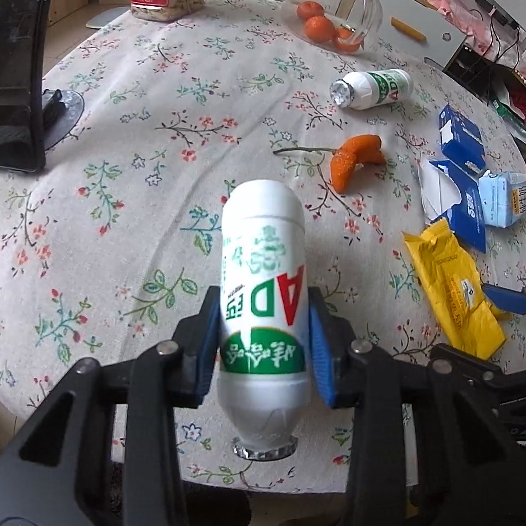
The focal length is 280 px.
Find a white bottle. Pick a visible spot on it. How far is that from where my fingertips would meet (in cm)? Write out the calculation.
Where the fingertips would meet: at (262, 298), depth ≈ 13.1 cm
White bottle: at (264, 380), depth ≈ 8.2 cm
Forward = object depth - fingertip depth = 8.2 - 13.1 = -4.9 cm
Right of the fingertips ≈ 0.1 cm
Down from the fingertips ≈ 1.7 cm
Straight-line distance = √(forward² + right² + down²) = √((-4.9)² + 0.1² + 1.7²) = 5.2 cm
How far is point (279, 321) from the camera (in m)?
0.09
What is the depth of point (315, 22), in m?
0.27
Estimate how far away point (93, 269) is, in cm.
12.9
